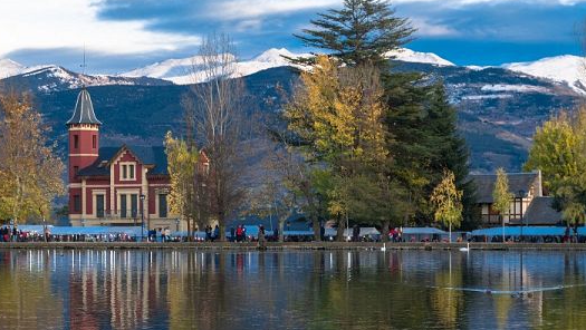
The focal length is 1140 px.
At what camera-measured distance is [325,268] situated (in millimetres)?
57688

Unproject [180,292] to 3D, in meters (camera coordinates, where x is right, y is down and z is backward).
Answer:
(-3.94, 4.47, -39.94)

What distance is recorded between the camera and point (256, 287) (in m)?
42.8

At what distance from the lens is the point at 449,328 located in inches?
1089

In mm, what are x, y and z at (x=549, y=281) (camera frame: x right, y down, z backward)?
(10263, 4662, -45264)

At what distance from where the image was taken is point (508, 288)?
135 ft

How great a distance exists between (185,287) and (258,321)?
13861 mm

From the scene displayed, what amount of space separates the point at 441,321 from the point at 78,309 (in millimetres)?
10835

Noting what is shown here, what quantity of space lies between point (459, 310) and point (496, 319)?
8.98 feet

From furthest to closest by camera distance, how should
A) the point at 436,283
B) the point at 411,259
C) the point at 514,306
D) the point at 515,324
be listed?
the point at 411,259 > the point at 436,283 > the point at 514,306 > the point at 515,324

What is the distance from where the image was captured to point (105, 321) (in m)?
29.6

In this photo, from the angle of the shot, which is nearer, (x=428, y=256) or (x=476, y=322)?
(x=476, y=322)

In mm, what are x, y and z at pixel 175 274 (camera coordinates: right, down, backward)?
(-5352, 5026, -52197)

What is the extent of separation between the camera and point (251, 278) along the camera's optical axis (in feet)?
161

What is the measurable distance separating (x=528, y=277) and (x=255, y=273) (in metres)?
12.6

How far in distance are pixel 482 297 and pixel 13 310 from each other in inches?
583

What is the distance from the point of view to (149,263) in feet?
214

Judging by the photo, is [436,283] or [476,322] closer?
[476,322]

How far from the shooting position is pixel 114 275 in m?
51.6

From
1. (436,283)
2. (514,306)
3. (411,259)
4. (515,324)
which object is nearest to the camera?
(515,324)

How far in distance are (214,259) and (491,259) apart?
1714cm

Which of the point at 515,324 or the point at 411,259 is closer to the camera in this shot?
the point at 515,324

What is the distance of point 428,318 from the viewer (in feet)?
99.0
